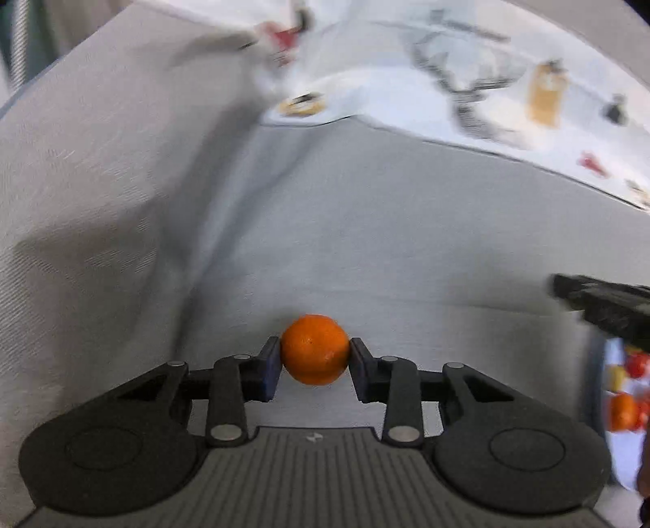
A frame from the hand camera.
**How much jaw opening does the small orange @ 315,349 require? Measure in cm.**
About 3.4 cm.

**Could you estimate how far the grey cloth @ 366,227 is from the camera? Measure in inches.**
About 10.0 in.

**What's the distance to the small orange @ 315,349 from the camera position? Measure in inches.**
About 5.4 in.

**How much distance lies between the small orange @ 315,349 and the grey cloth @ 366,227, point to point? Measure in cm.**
About 14.5 cm.

